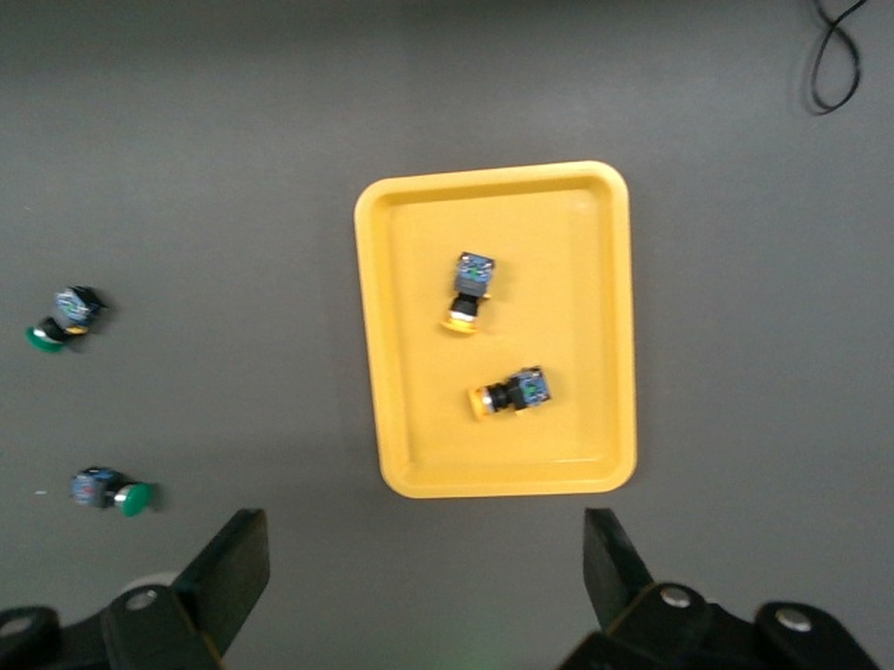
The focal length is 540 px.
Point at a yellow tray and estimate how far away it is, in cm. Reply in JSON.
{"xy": [551, 222], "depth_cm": 54.8}
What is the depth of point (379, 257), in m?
0.558
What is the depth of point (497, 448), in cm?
59.3
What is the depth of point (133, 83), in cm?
57.2
